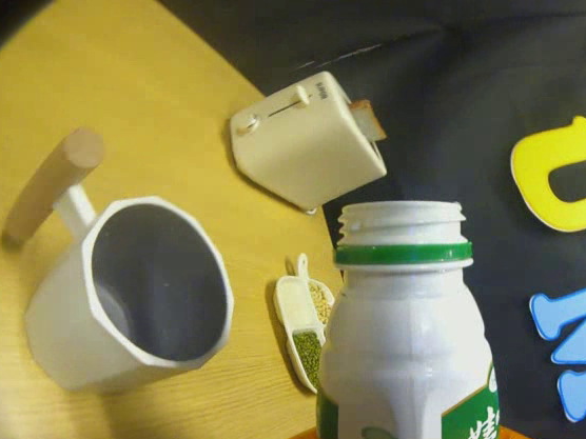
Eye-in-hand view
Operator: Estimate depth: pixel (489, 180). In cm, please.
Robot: 70.7 centimetres.
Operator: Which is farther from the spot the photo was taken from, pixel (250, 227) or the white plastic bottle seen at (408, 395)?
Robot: Pixel (250, 227).
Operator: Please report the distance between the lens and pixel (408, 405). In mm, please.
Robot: 68 millimetres.
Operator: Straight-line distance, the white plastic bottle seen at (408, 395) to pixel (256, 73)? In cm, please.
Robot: 103.0 centimetres.
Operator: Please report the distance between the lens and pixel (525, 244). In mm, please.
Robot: 624 millimetres.
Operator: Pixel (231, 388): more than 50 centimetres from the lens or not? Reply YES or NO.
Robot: NO.
